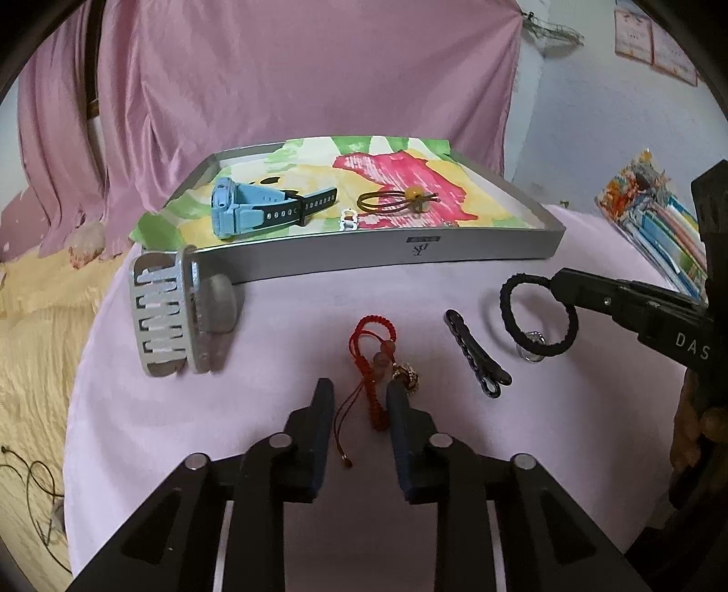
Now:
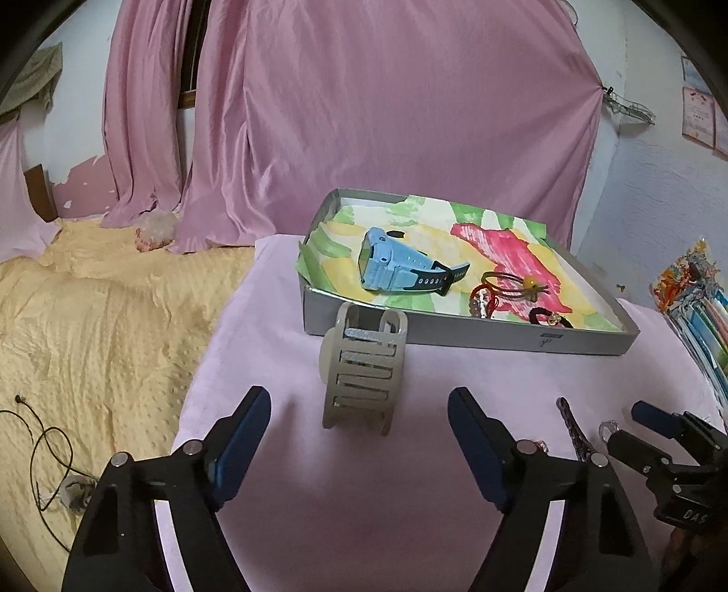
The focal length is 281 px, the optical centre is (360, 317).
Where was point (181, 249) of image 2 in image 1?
[109, 253]
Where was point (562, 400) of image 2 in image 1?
[450, 312]
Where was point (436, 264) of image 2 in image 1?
[287, 196]
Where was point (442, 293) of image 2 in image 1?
[302, 223]
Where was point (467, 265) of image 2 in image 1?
[331, 190]
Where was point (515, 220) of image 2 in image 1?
[410, 140]
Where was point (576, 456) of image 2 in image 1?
[477, 381]
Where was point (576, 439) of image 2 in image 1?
[473, 358]
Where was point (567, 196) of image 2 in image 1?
[492, 120]
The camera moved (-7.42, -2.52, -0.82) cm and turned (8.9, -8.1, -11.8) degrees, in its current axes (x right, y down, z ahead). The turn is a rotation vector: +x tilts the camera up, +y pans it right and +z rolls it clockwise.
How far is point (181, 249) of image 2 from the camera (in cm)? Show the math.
Match in image 1: (109, 253)
Lens distortion: too large to triangulate
Depth ≈ 72.9 cm
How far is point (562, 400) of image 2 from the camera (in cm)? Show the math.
Match in image 1: (450, 312)
Lens distortion: too large to triangulate
Depth ≈ 15.9 cm
